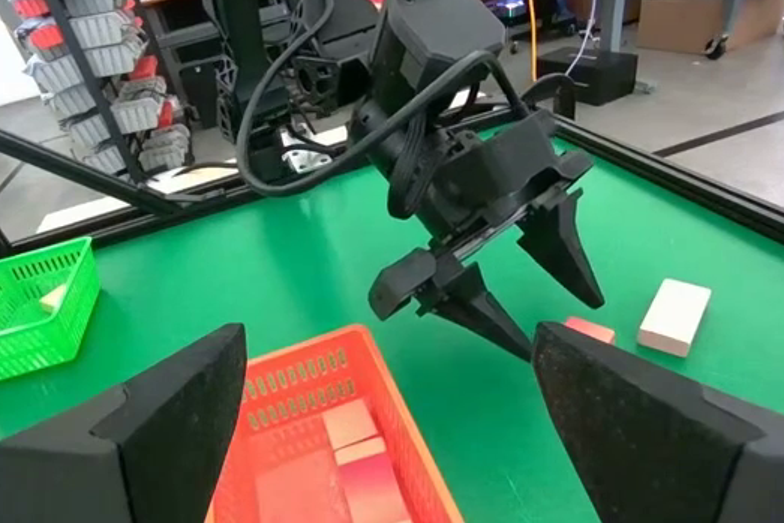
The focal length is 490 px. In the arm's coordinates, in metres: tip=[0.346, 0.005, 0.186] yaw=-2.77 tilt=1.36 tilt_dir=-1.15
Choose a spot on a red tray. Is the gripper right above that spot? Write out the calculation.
Red tray: at (324, 373)
Where the gripper would land: below the picture
Gap right in the picture: about -0.058 m
Gap up in the picture: about 0.146 m
Picture right, in the arm's axes = (cos(yaw), sin(yaw)) = (cos(-2.77), sin(-2.77)) = (-0.932, -0.363)
Picture up, in the arm's axes = (-sin(yaw), cos(yaw)) = (0.363, -0.932)
Move = gap right * picture right + gap up * picture up = -0.058 * (-0.932, -0.363) + 0.146 * (0.363, -0.932) = (0.107, -0.115) m
Target = tip + move = (0.346, 0.005) + (0.107, -0.115) = (0.453, -0.110) m
Distance to move = sqrt(0.107^2 + (-0.115)^2) = 0.157 m
Lined up (within 0.02 m)? 0.157 >= 0.02, so no
